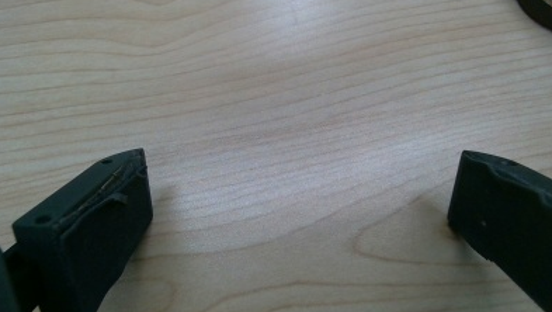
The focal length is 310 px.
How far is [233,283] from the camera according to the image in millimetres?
88

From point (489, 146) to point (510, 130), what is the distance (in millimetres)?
12

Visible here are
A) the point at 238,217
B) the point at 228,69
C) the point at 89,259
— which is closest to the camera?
the point at 89,259

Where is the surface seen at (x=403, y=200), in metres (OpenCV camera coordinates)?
(0.041, 0.014, 0.099)

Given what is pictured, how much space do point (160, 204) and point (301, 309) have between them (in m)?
0.054

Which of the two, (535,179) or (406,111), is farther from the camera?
(406,111)

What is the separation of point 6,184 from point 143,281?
60 mm

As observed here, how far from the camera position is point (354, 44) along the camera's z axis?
0.412ft

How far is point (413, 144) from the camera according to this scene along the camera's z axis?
0.107 meters

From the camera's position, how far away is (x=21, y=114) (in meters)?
0.110

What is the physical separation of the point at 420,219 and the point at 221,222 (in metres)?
0.063

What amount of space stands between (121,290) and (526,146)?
0.140 meters

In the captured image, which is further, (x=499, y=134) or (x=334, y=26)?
(x=334, y=26)

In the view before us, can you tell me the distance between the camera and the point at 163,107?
112mm

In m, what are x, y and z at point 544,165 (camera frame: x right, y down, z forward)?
(0.091, 0.003, 0.105)

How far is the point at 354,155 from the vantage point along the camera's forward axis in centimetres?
10.5

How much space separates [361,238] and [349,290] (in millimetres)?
16

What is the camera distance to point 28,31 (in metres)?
0.127

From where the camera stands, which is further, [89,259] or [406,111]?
[406,111]

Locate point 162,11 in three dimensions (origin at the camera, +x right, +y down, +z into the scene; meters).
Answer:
(-0.050, -0.063, 0.132)

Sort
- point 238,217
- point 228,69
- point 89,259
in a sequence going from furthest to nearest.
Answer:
point 228,69, point 238,217, point 89,259

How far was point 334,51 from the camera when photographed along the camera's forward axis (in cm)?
12.4

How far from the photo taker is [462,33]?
12.9 cm
